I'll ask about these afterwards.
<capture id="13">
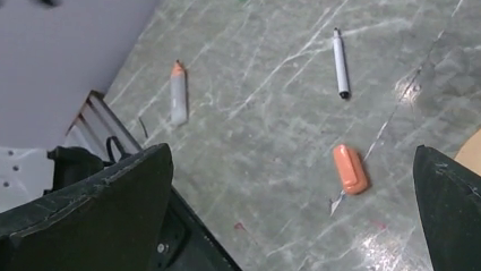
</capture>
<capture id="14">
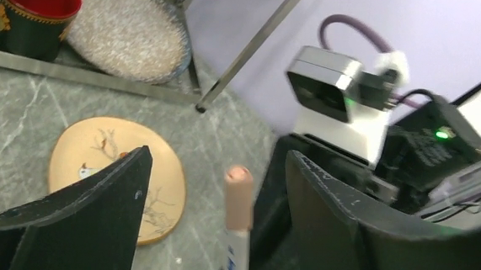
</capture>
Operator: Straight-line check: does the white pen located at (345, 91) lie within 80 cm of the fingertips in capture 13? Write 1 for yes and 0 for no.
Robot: 1
